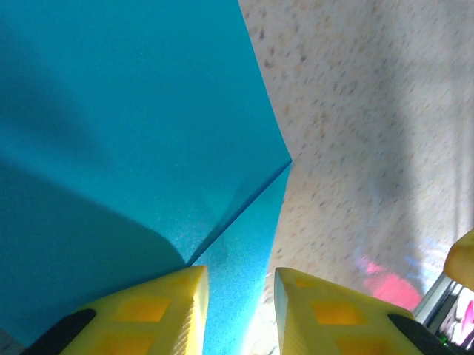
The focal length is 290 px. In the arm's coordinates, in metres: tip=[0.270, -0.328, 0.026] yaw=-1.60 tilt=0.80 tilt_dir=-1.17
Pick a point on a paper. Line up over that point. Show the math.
Paper: pixel (133, 111)
Where the gripper would land: (220, 271)
Gap right in the picture ≈ -0.028 m
Gap up in the picture ≈ 0.054 m
Picture right, in the arm's axes = (cos(yaw), sin(yaw)) = (cos(-1.60), sin(-1.60)) = (-0.029, -1.000)
Picture up, in the arm's axes = (-sin(yaw), cos(yaw)) = (1.000, -0.029)
Move = gap right × picture right + gap up × picture up = -0.028 × (-0.029, -1.000) + 0.054 × (1.000, -0.029) = (0.055, 0.026) m
Goal = tip + move = (0.270, -0.328) + (0.055, 0.026) = (0.325, -0.302) m
Distance to move = √(0.055² + 0.026²) = 0.061 m
Lined up before moving (within 0.02 m)? 0.061 ≥ 0.02, so no
